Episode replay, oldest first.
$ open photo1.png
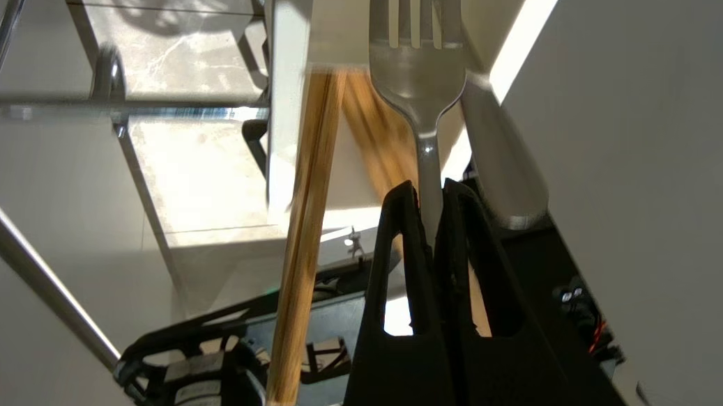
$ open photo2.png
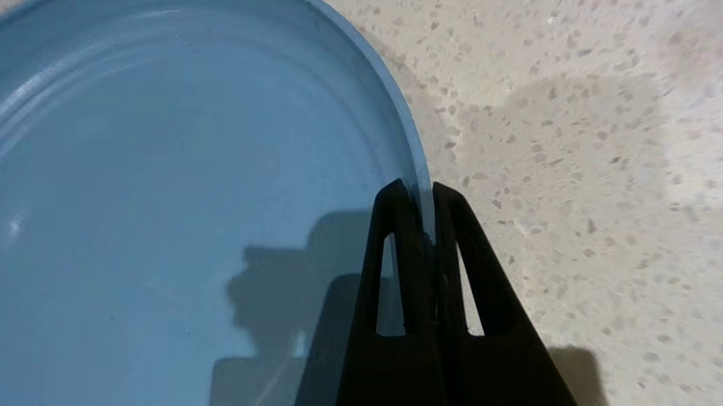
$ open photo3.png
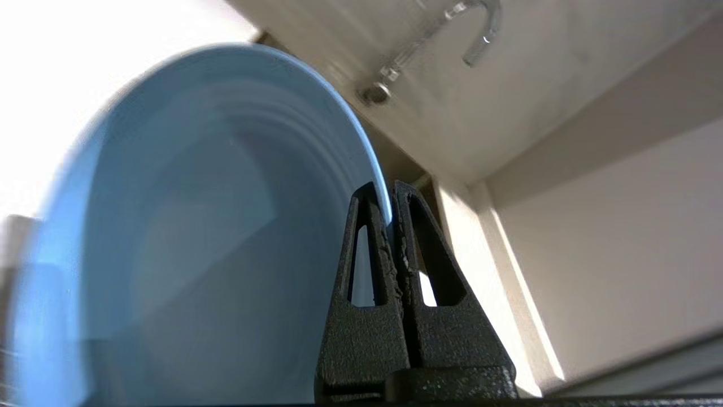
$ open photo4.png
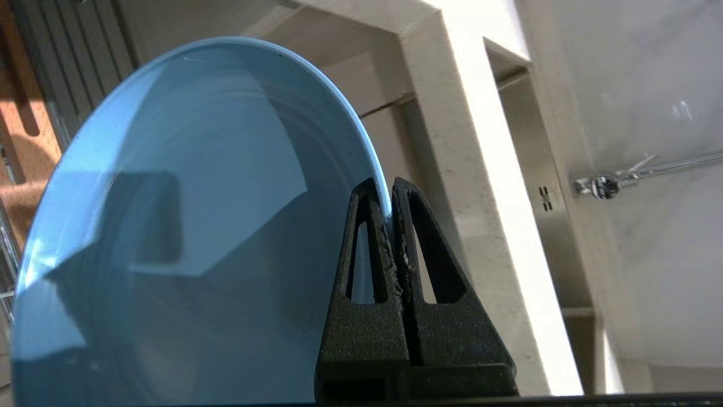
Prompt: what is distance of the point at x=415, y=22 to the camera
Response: 26.5 cm

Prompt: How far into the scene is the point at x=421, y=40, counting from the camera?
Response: 26.9 cm

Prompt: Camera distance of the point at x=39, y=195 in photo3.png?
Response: 25.9 cm

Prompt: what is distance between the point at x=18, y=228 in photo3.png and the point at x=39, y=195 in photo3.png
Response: 2.7 cm

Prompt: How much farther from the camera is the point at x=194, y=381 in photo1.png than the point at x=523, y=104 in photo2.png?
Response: 26.3 cm

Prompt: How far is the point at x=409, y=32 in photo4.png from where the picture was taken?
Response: 27.0 cm

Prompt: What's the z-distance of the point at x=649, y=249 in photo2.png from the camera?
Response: 13.1 cm

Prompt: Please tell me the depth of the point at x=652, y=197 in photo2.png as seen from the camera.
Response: 13.4 cm

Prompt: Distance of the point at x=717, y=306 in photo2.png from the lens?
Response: 12.2 cm

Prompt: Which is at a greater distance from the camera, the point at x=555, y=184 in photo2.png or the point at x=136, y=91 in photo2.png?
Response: the point at x=136, y=91 in photo2.png

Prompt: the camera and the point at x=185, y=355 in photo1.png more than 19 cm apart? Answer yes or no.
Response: yes

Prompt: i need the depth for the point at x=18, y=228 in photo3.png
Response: 24.4 cm

